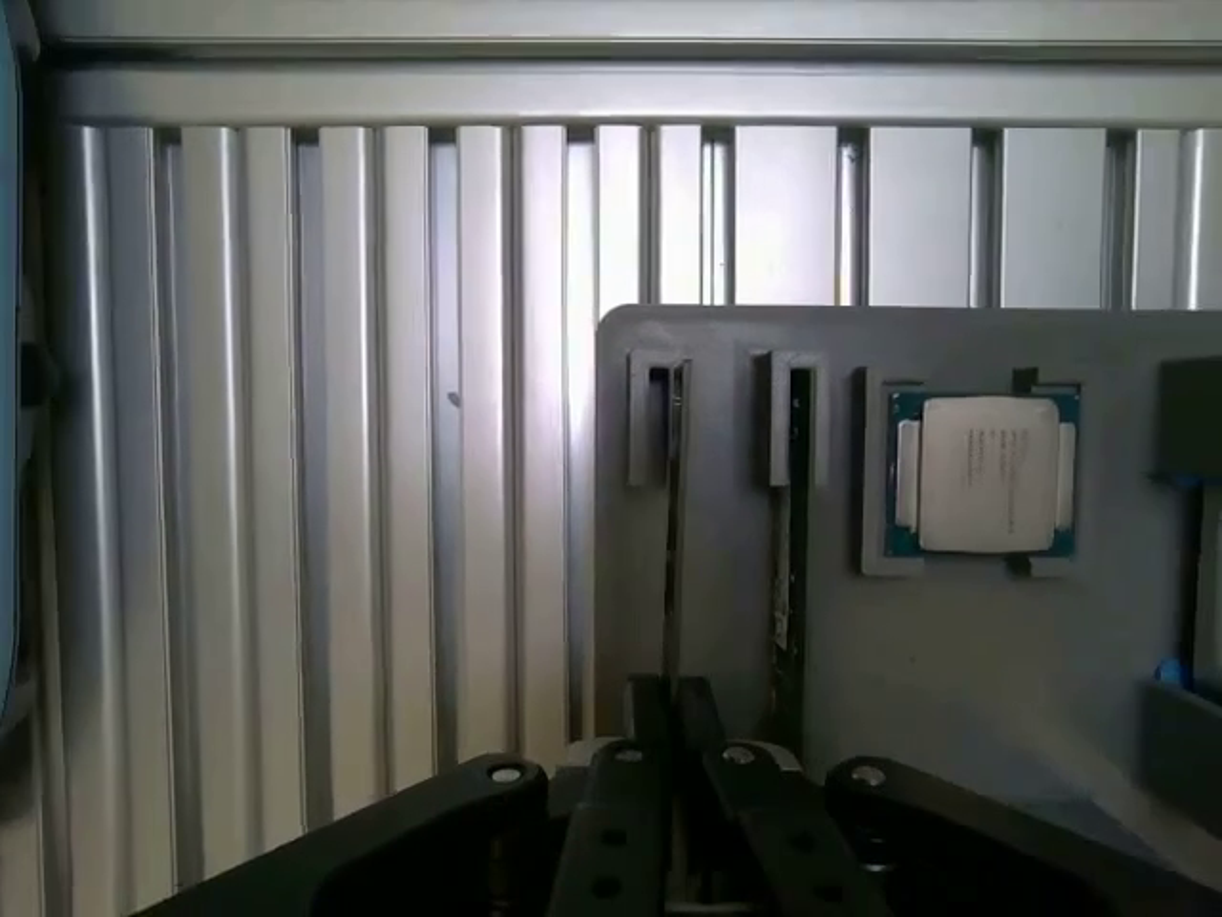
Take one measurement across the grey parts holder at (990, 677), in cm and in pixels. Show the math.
Physical span ≈ 17.1 cm
Edges: (598, 565), (1181, 574)
Apparent span = √((1181 − 598)² + (574 − 565)²) = 583 px
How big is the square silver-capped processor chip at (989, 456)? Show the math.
Physical span ≈ 4.3 cm
Edges: (989, 396), (989, 553)
Apparent span = 553 − 396 = 157 px
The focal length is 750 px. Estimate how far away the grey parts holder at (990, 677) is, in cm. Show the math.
Distance = focal length × physical span / apparent span = 750 × 17.1 / 583 = 22.0 cm
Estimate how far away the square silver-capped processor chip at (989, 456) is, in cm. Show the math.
Distance = focal length × physical span / apparent span = 750 × 4.3 / 157 = 20.5 cm
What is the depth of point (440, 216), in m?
0.222
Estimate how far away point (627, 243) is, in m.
0.220
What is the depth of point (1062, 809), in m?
0.217
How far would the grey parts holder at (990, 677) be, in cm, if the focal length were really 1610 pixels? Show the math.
Distance = focal length × physical span / apparent span = 1610 × 17.1 / 583 = 47.2 cm
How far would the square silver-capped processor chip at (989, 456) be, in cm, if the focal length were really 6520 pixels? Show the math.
Distance = focal length × physical span / apparent span = 6520 × 4.3 / 157 = 178.6 cm
